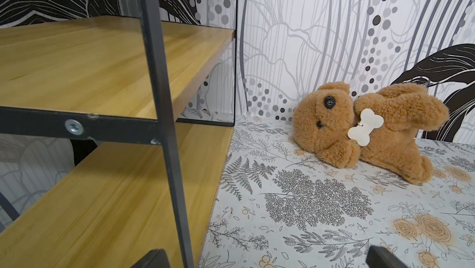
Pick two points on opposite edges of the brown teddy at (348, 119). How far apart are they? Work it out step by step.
Real span ≈ 20.9 cm
Edge pixels: (296, 108), (416, 134)
Span in the image = √((416 − 296)² + (134 − 108)²) = 123 px
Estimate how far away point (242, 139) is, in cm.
41.0
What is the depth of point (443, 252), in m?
0.259
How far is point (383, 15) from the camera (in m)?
0.412
